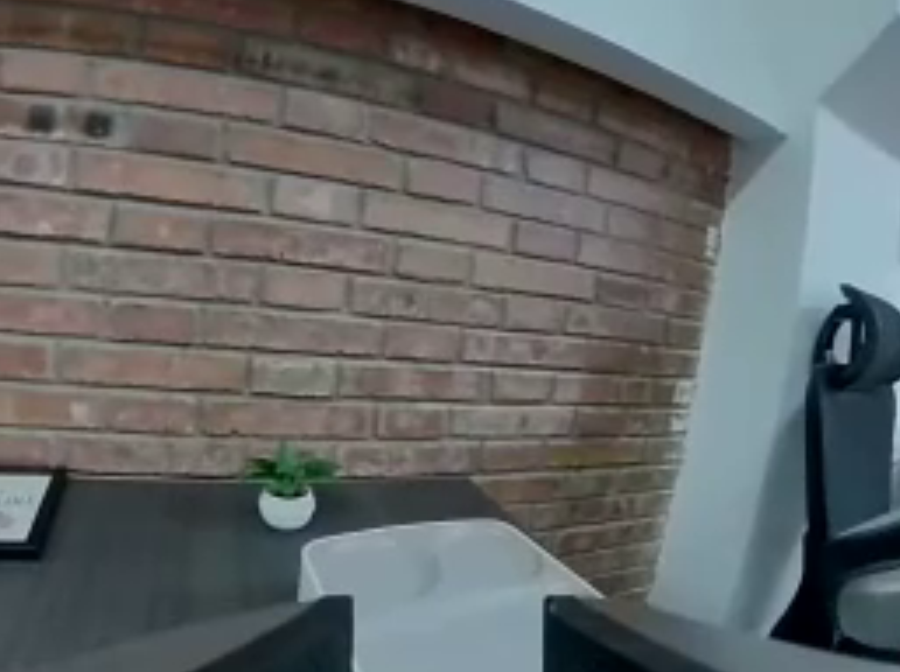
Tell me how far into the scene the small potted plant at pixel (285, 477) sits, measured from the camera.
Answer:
Estimated at 559 mm.
